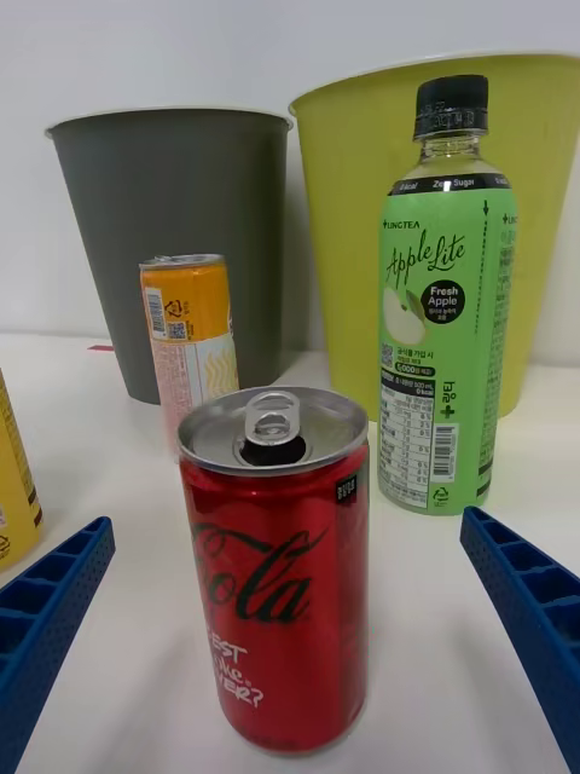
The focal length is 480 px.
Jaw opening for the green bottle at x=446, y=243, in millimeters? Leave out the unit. 59
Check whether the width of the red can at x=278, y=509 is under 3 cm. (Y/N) N
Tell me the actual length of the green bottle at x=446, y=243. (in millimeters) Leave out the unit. 206
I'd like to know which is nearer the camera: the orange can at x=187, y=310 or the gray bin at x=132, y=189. orange can
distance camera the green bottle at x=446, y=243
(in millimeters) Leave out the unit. 203
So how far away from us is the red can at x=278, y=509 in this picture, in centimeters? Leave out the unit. 11.0
